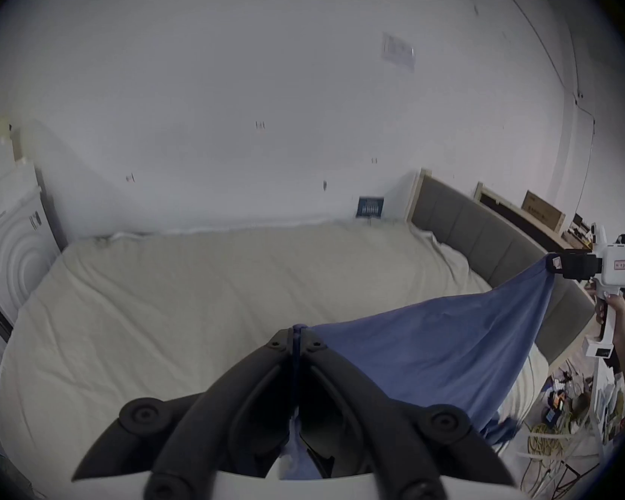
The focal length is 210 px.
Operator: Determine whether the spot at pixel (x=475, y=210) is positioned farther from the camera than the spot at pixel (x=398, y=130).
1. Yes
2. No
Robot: 2
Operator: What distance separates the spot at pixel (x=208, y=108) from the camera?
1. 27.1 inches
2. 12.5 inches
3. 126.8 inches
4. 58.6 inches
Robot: 1
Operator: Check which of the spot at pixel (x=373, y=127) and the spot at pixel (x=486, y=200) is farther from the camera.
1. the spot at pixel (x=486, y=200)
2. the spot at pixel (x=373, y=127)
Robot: 1
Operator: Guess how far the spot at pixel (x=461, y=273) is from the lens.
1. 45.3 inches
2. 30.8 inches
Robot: 2
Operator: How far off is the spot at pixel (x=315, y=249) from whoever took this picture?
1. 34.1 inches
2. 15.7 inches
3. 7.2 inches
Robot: 1
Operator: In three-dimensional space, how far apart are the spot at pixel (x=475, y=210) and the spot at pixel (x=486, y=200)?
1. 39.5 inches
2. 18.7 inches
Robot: 1
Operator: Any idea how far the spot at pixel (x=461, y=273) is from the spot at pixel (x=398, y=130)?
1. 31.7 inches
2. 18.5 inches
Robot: 1
